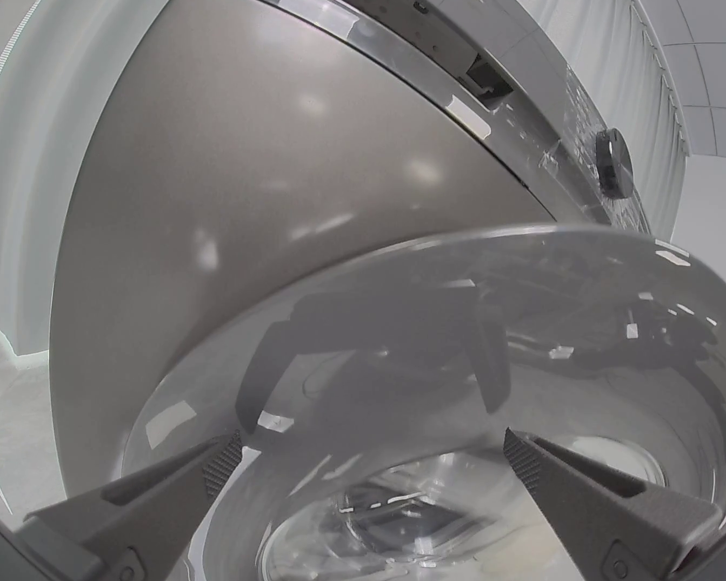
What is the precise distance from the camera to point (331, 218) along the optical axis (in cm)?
13.0

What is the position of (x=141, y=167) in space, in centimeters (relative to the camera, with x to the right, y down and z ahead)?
(-9.5, -5.3, 9.6)

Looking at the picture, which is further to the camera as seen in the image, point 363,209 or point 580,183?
point 580,183

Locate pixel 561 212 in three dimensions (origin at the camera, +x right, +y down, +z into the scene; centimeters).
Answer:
(14.4, -5.8, 17.4)

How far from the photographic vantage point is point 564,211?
0.17 metres

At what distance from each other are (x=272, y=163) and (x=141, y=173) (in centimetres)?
5.8

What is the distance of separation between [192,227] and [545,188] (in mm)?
208

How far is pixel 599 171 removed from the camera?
17.0cm

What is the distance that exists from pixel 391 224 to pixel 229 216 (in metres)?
0.08

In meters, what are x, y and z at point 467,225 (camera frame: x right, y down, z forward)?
(0.060, -0.038, 0.155)

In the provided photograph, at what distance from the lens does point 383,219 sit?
139 millimetres

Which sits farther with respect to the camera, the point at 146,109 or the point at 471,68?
the point at 471,68

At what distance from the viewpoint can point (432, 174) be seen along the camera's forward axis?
0.14 meters

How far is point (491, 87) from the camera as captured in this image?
13.0 centimetres

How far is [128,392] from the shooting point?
11.8 cm

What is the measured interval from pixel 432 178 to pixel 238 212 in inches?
3.83

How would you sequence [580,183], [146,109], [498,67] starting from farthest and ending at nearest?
[580,183]
[498,67]
[146,109]

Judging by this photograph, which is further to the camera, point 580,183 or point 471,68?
point 580,183

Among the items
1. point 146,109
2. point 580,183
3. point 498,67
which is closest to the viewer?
point 146,109

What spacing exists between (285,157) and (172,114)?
0.177 ft

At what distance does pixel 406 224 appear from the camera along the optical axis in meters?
0.14

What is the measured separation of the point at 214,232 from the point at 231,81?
67 millimetres

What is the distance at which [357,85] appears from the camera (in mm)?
113
